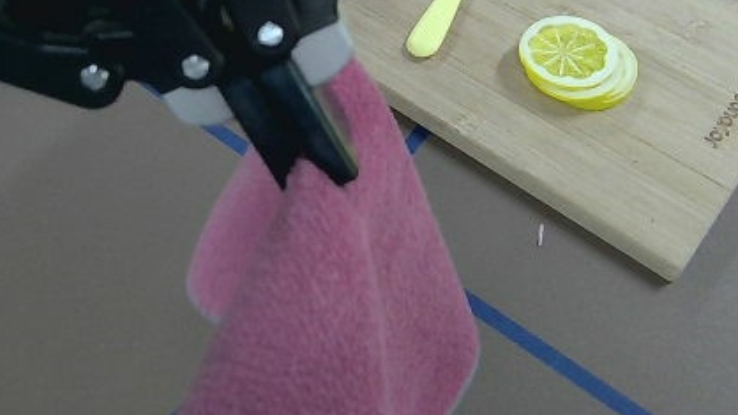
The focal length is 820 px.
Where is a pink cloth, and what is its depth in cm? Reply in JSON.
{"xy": [334, 377], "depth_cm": 16.9}
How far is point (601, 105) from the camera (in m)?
0.505
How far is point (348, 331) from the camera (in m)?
0.173
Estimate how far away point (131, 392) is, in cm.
44.5
